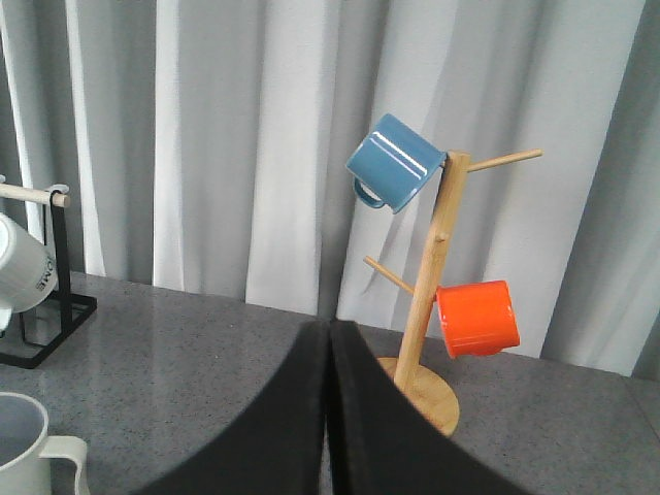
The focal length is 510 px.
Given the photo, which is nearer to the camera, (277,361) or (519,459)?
(519,459)

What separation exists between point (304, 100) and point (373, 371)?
526 millimetres

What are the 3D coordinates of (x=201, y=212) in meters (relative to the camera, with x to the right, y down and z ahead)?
(-0.170, -0.031, 0.693)

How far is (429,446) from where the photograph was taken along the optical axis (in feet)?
0.218

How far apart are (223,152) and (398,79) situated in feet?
0.813

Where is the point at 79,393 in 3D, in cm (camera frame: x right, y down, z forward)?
(-25.3, 16.2, 52.6)

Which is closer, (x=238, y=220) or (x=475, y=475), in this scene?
(x=475, y=475)

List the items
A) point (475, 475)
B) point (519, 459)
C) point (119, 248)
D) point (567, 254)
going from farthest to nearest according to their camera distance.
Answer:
point (119, 248) > point (567, 254) > point (519, 459) > point (475, 475)

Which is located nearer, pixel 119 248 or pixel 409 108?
pixel 409 108

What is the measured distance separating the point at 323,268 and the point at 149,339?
0.244m

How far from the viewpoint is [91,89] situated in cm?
62.4

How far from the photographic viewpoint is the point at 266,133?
2.056 ft

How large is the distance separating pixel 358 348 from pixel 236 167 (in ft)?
2.013

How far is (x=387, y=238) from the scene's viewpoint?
0.647 meters

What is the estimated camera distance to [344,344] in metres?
0.098

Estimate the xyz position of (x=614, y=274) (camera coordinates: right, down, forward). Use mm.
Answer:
(353, 48, 628)

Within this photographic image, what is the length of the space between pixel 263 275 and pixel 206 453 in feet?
2.143

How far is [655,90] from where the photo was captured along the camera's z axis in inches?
21.75

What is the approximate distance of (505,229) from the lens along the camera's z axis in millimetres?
627

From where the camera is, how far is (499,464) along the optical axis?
51.2 centimetres

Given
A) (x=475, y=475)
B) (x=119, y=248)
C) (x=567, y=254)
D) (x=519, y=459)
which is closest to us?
(x=475, y=475)

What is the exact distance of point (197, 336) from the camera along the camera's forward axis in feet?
2.094

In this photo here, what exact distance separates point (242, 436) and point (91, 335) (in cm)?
61.4
